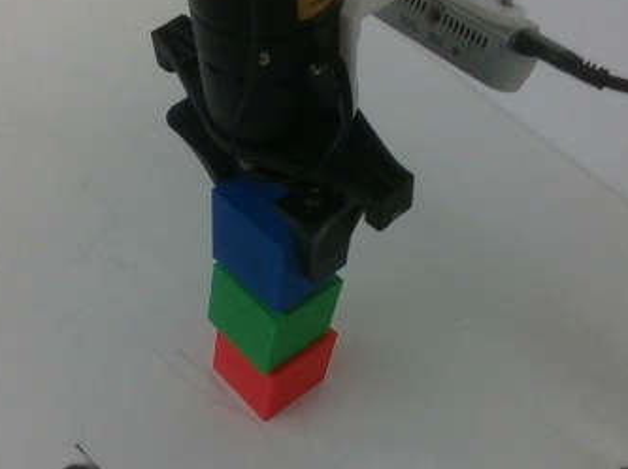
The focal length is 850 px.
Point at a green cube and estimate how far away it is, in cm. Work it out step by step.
Position in the image: (270, 334)
Opposite edges: (210, 314), (326, 327)
Size in the image = sqrt((326 - 210)^2 + (327 - 314)^2) = 117 px
Physical size ≈ 6.6 cm
Depth = focal length * physical size / size in the image = 850 * 6.6 / 117 = 47.9 cm
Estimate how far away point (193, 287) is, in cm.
56.2
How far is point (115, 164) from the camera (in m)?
0.619
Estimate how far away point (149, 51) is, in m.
0.704
